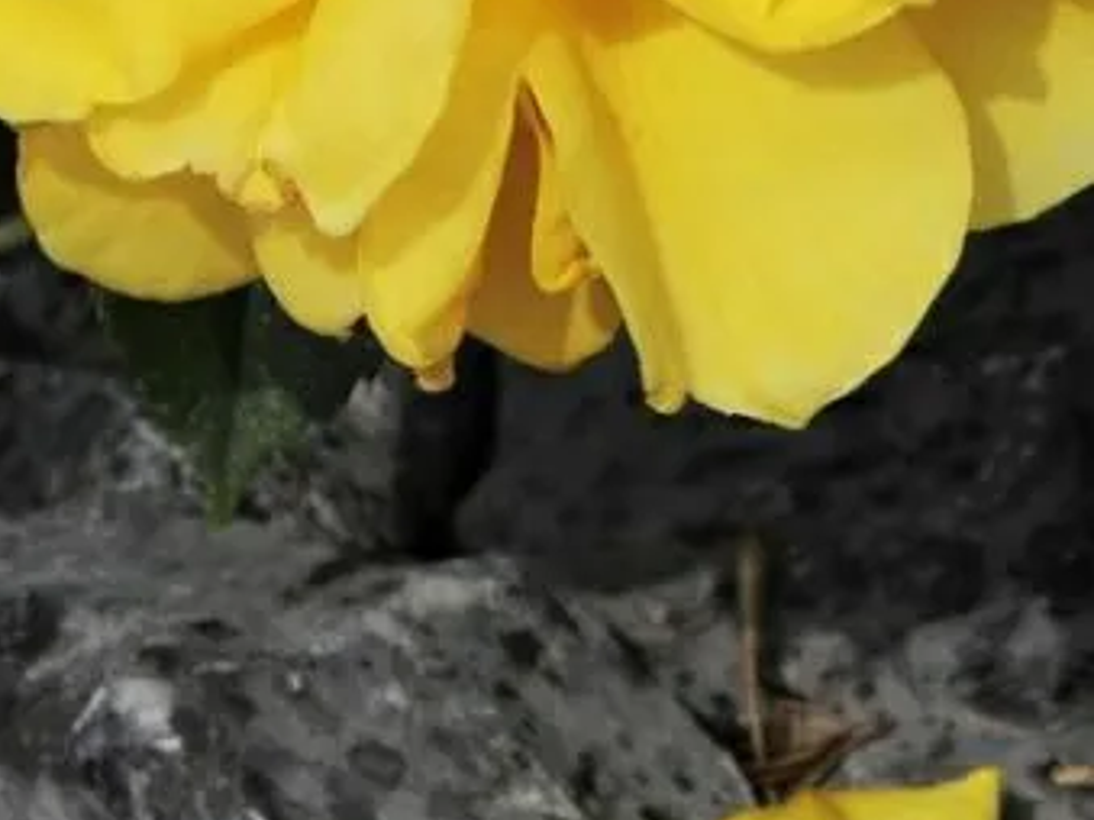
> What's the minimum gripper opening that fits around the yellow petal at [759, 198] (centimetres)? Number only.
2.8
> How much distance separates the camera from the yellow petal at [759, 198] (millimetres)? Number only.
286
